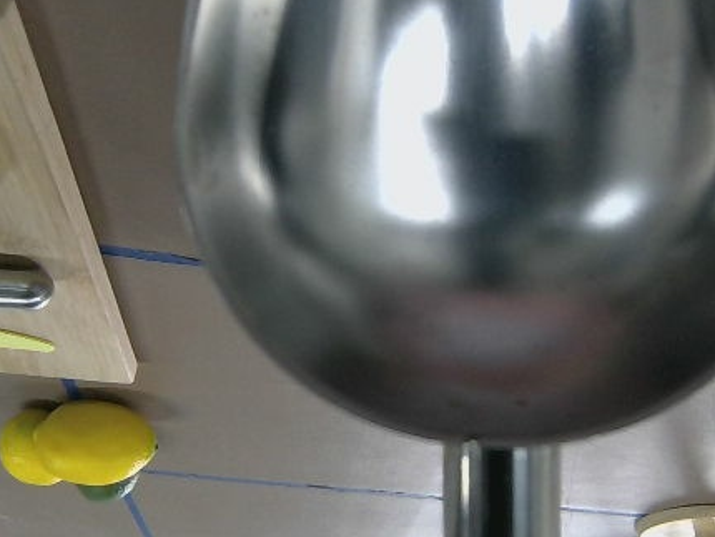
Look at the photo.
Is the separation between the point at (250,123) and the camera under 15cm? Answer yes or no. yes
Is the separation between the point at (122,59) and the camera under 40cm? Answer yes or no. yes
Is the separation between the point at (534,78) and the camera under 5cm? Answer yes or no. no
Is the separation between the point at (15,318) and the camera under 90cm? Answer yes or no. yes
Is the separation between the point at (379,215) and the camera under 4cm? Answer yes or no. no
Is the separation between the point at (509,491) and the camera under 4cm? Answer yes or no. no
